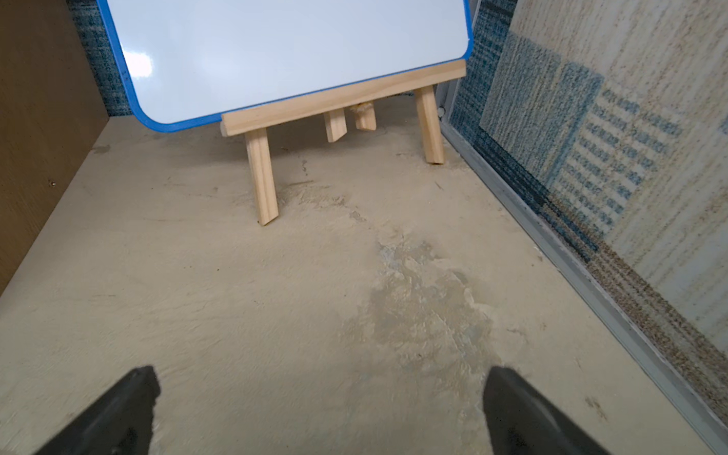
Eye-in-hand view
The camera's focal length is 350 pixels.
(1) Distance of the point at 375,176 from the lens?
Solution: 13.5 inches
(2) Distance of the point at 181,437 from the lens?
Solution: 6.8 inches
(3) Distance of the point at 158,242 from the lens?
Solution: 9.9 inches
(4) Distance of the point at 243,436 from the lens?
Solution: 7.0 inches
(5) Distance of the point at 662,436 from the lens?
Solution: 8.3 inches
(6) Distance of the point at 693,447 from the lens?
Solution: 8.4 inches
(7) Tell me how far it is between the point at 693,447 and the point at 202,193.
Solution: 13.9 inches
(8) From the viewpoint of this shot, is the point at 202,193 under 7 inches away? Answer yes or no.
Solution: no
